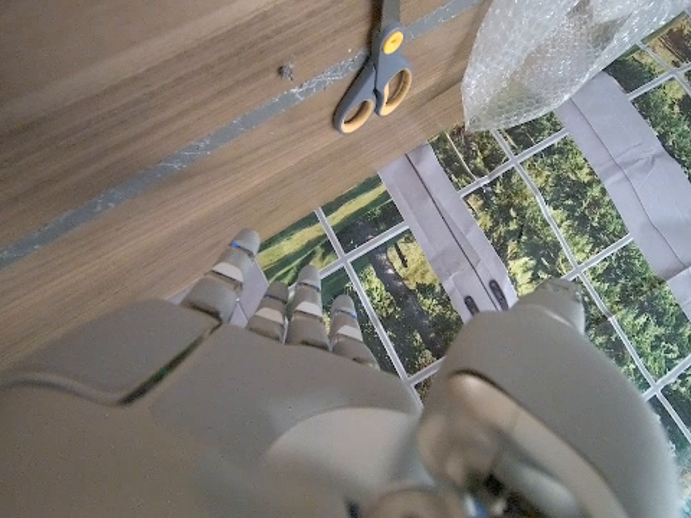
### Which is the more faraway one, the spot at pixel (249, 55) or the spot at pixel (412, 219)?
The spot at pixel (412, 219).

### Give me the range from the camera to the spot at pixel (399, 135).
~44.8 cm.

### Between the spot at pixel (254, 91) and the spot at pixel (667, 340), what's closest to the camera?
The spot at pixel (254, 91).

